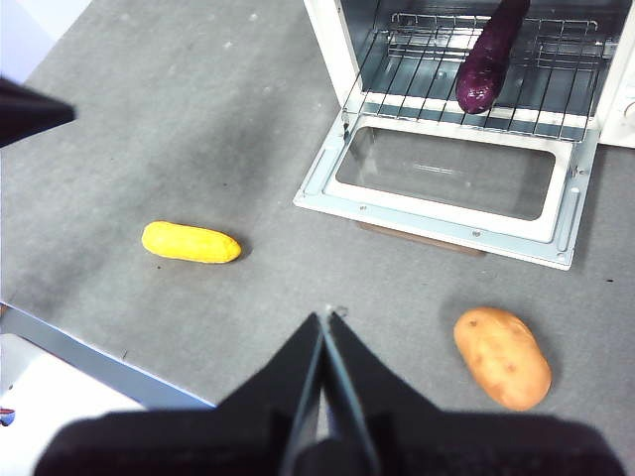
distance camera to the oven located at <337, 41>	0.479 m
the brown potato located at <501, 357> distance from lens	0.372 m
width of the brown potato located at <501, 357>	0.061 m
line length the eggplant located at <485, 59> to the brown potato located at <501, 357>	0.280 m
